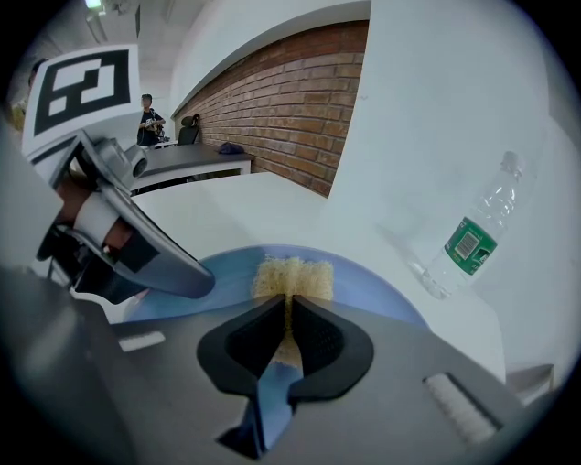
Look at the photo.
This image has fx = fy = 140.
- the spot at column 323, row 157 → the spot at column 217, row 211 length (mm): 478
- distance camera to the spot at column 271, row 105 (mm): 571
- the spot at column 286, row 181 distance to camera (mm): 427
